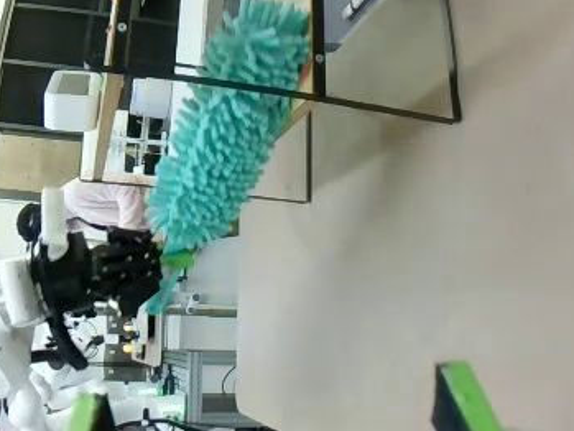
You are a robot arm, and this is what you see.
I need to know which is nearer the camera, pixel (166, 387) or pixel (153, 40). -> Pixel (166, 387)
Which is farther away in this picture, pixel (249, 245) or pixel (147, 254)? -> Pixel (249, 245)
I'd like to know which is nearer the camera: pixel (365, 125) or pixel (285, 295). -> Pixel (365, 125)
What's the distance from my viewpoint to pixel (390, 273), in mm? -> 688mm
